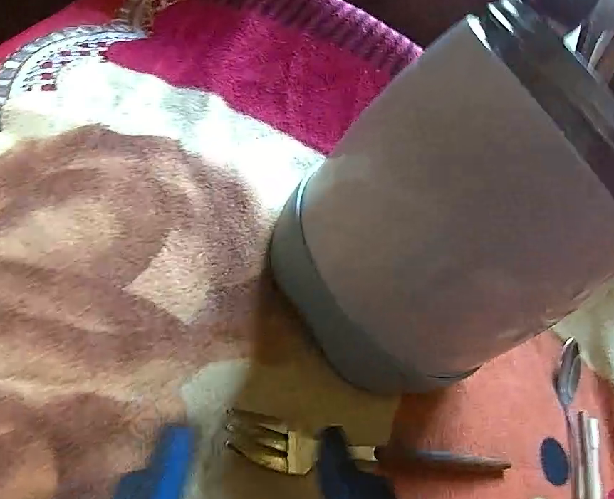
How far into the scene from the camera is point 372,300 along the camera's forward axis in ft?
0.444

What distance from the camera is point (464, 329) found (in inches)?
5.03

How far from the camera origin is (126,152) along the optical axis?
0.550 feet

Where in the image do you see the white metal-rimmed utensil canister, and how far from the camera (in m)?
[456, 211], 0.109 m

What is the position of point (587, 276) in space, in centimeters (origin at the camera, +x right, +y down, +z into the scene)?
(8.0, 0.4, 10.7)

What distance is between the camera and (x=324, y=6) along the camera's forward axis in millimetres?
237

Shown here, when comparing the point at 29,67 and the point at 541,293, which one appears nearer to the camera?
the point at 541,293

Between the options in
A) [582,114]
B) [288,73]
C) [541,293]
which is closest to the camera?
[582,114]

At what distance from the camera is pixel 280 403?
13.7cm

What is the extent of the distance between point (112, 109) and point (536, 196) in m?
0.171

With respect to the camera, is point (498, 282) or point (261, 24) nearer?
point (498, 282)

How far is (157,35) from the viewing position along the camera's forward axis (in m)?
0.226

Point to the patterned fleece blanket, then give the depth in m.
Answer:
[43, 296], 0.119 m

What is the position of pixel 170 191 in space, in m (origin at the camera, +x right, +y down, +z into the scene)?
(-0.052, -0.024, 0.166)

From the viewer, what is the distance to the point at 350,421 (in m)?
0.147

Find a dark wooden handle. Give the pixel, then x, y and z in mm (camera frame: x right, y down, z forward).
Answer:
(446,461), at (60, 83, 159)

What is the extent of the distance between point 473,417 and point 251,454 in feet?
0.368

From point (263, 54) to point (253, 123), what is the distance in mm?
49

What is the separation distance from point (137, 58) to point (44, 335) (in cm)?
16.2

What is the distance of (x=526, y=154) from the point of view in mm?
94
